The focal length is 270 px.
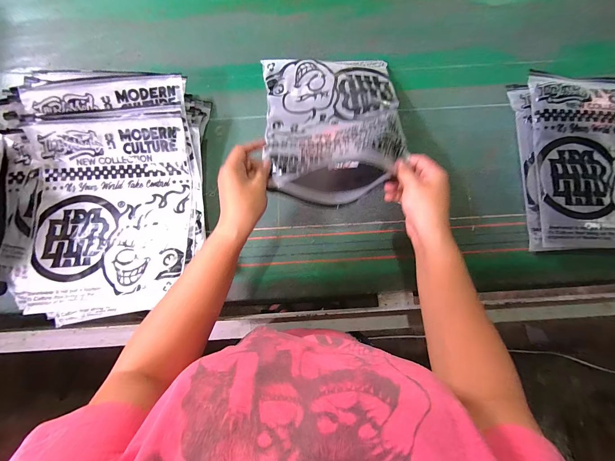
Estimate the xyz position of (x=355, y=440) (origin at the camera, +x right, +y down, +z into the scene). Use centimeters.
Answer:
(3.4, 14.8, 19.1)

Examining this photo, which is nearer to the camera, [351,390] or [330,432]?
[330,432]

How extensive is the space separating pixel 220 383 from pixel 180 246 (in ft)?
0.898

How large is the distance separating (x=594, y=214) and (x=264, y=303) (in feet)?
1.867

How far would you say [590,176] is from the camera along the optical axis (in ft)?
1.498

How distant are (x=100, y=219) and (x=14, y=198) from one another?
0.158m

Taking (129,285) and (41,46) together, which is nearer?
(129,285)

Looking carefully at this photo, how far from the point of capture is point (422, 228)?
0.339 metres

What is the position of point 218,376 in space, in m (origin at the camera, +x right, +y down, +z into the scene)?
(-0.075, 0.122, 0.227)

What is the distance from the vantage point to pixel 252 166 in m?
0.396

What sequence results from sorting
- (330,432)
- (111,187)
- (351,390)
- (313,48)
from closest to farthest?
(330,432) → (351,390) → (111,187) → (313,48)

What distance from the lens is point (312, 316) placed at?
0.444 meters

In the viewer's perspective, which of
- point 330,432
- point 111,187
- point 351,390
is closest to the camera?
point 330,432

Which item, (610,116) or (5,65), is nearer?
(610,116)

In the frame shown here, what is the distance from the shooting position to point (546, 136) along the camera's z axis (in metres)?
0.471

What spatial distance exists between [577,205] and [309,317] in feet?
1.576

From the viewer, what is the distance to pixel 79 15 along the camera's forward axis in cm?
56.0

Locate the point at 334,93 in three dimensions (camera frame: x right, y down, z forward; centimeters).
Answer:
(4.8, -24.3, 48.2)

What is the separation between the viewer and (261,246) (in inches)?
18.83

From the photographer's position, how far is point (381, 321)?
484 mm

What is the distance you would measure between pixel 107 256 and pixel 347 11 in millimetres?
650

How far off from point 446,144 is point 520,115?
140 millimetres

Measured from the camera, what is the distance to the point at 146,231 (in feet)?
1.476
